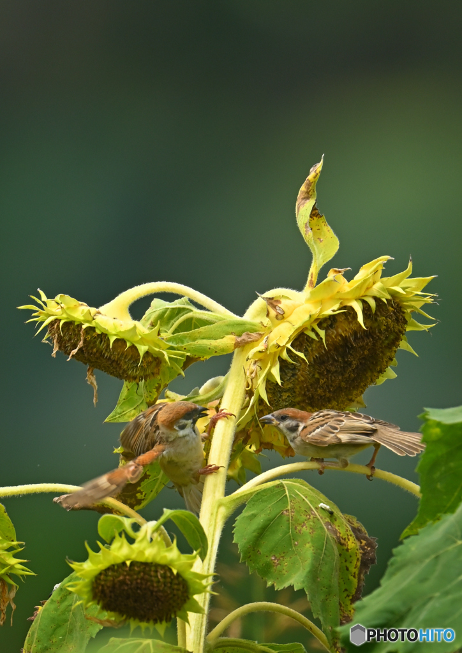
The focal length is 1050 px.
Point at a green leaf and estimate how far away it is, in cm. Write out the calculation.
Location: (301, 547)
Edges: (258, 492), (352, 613)
Span in pixels = sqrt((352 - 258)^2 + (613 - 492)^2) = 153 px
Real span: about 11.7 cm
Depth = focal length * real span / span in pixels = 1050 * 11.7 / 153 = 80.3 cm
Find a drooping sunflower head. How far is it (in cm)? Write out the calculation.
Location: (327, 332)
Edges: (260, 447), (383, 256)
Span in pixels = sqrt((383 - 260)^2 + (447 - 256)^2) = 227 px
Real span: about 19.1 cm
Depth = focal length * real span / span in pixels = 1050 * 19.1 / 227 = 88.3 cm
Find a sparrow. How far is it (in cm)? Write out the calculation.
Location: (161, 446)
Edges: (62, 506), (231, 413)
Span in pixels = sqrt((231 - 62)^2 + (506 - 413)^2) = 193 px
Real span: about 16.2 cm
Depth = focal length * real span / span in pixels = 1050 * 16.2 / 193 = 88.1 cm
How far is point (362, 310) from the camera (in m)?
0.864
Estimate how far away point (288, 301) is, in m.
0.881
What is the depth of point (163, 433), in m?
0.872
